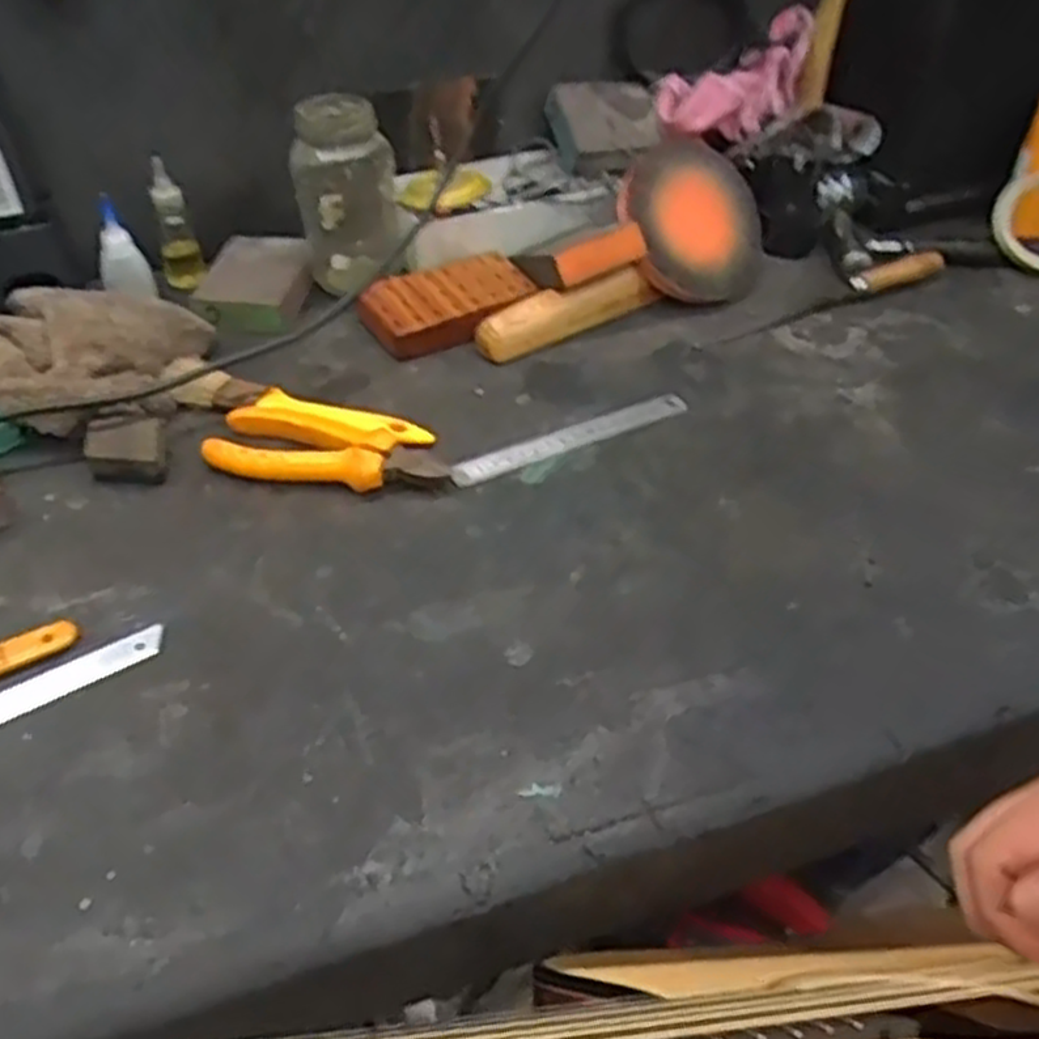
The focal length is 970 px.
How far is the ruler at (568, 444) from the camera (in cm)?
62.7
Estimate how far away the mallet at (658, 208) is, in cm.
71.9
